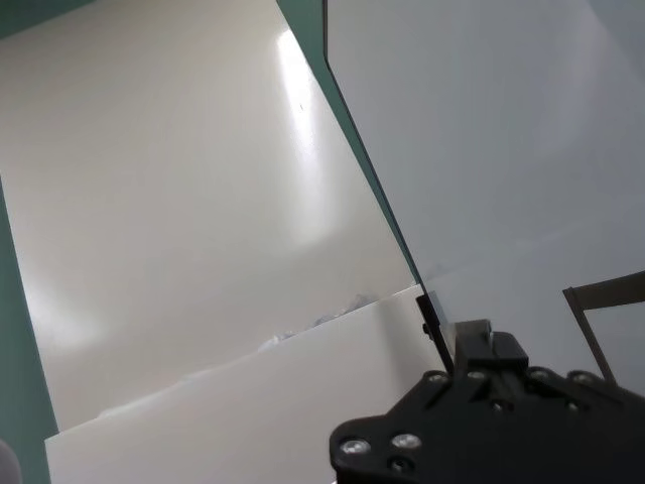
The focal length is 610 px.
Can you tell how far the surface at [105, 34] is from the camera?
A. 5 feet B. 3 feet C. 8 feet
A
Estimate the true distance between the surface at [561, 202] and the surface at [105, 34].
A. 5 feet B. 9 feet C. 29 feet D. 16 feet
A
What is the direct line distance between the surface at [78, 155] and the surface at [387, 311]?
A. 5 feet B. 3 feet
B
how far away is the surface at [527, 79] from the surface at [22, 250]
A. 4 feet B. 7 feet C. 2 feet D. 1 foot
A
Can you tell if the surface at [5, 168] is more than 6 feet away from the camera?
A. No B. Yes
A
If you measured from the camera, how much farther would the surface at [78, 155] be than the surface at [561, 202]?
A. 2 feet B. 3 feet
B
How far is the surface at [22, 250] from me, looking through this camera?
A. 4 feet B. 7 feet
A
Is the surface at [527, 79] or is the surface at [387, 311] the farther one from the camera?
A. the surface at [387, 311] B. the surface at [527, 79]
A
